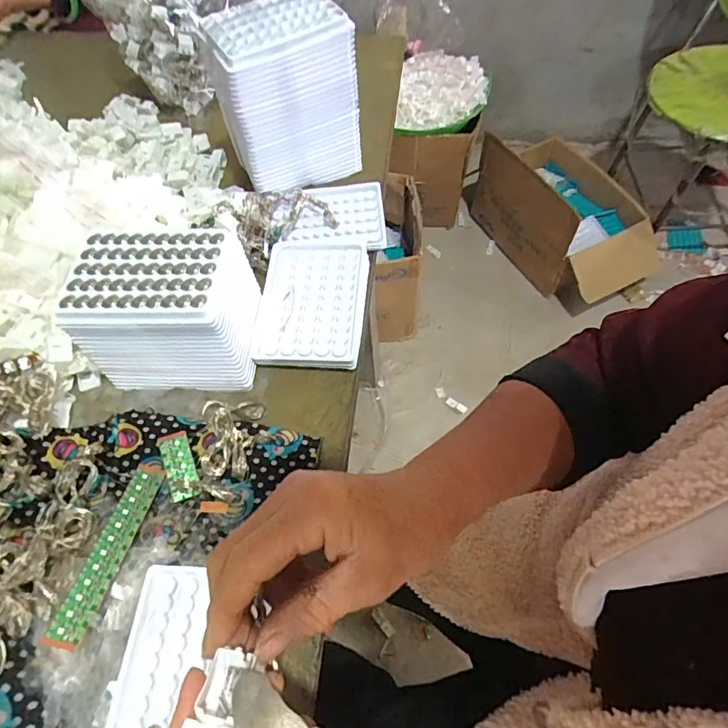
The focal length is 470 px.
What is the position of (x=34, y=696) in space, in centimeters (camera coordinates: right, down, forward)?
(-21.3, 21.5, 30.0)

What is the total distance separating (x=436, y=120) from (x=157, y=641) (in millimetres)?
1305

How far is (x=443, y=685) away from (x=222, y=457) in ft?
1.163

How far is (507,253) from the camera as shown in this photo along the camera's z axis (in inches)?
54.58

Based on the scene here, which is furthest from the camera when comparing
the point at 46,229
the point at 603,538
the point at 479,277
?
the point at 479,277

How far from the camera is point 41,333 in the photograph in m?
0.415

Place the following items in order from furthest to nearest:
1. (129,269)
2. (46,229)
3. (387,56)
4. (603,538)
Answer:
(387,56), (46,229), (129,269), (603,538)

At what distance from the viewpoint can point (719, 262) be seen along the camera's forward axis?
1300mm

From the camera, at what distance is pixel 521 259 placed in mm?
1313

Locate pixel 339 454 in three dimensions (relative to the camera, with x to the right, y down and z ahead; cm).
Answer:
(-2.1, 7.4, 38.1)

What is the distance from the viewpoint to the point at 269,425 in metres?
0.399

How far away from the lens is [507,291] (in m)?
1.324

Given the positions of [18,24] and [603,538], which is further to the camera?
[18,24]

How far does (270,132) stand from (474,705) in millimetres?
634

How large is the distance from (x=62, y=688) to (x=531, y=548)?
376 millimetres

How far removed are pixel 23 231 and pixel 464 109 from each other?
116.0 cm

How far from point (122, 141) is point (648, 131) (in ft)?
5.232

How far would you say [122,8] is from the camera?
0.581 metres

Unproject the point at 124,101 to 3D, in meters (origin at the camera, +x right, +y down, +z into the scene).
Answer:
(-0.329, -0.361, 0.640)

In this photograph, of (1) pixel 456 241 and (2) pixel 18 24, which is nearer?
(2) pixel 18 24

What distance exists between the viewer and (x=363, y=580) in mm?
212

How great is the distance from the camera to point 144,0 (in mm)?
561
